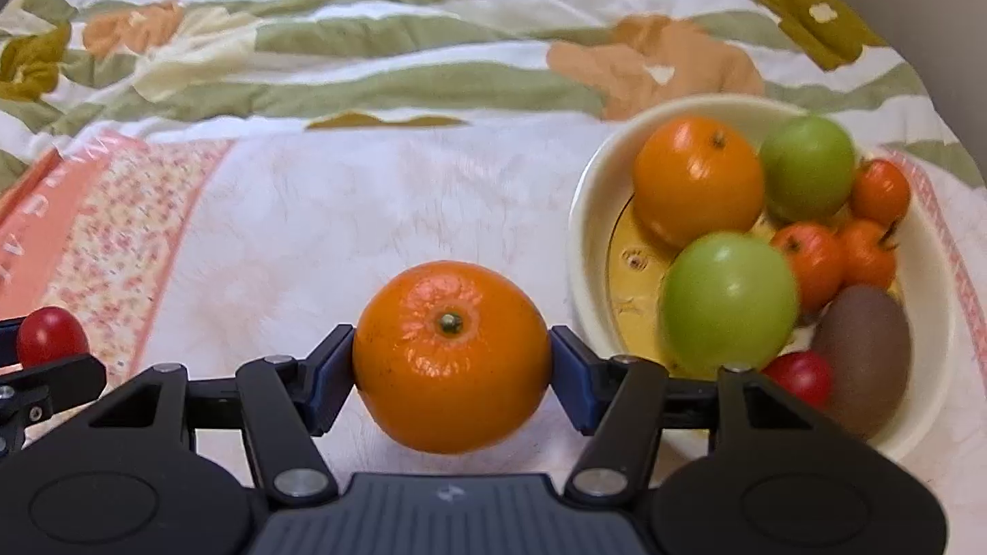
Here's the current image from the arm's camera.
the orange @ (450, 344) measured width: 0.05 m.
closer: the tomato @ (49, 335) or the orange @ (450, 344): The orange.
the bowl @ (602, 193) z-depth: 0.21 m.
